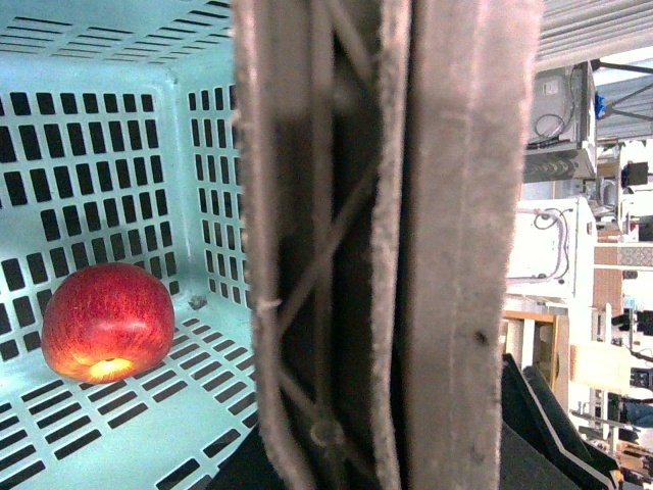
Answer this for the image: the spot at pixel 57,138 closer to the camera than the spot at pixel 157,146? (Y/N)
Y

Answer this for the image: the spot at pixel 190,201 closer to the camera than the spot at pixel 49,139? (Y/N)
N

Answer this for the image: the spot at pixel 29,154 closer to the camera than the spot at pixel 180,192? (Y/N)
Y

